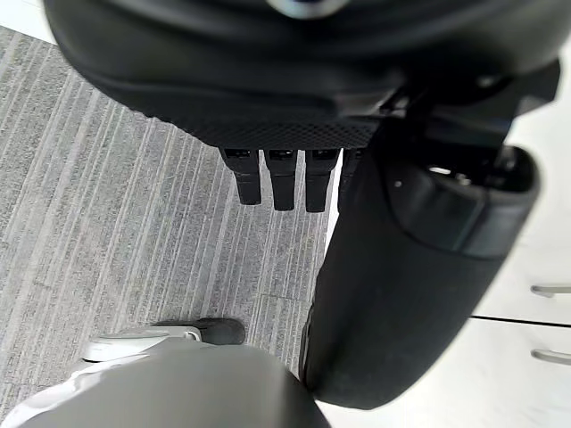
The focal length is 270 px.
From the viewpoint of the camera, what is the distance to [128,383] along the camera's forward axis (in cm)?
6.7

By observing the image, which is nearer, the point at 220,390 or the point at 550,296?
the point at 220,390

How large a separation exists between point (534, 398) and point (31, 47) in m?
1.001

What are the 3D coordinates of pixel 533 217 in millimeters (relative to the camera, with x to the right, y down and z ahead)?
(270, -8, 302)

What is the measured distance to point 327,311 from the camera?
0.061 m

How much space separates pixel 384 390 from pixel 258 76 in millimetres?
79

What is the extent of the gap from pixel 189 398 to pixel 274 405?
0.024 metres

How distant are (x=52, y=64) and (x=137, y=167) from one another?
10.58 inches

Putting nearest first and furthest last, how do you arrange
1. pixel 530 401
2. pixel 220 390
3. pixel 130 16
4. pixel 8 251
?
pixel 130 16
pixel 220 390
pixel 530 401
pixel 8 251

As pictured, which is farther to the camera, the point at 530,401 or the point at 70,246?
the point at 70,246

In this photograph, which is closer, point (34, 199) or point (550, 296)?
point (550, 296)

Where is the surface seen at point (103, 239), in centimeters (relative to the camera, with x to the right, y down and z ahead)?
(-39.2, 3.0, 53.6)

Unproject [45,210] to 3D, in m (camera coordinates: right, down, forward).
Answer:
(-0.486, -0.026, 0.505)

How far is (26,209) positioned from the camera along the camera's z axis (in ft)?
1.616

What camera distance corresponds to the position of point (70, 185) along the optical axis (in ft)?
1.734

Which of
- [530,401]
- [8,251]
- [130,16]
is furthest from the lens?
[8,251]

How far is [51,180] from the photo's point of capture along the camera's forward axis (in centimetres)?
51.6

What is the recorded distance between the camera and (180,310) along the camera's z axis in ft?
1.864

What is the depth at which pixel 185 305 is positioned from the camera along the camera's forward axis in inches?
22.56

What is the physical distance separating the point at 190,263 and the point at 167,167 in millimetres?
226

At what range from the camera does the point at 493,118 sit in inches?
1.84

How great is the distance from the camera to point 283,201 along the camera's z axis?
0.561 feet

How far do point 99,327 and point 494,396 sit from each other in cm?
64.1
